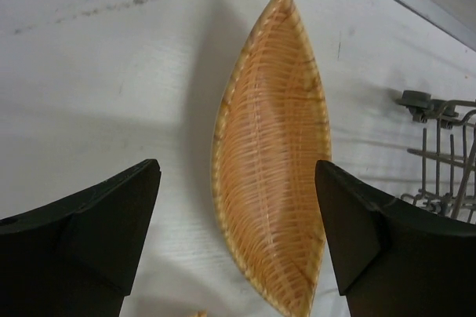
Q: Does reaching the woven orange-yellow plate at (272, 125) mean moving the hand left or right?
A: right
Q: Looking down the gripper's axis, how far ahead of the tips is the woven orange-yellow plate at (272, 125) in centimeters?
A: 7.7
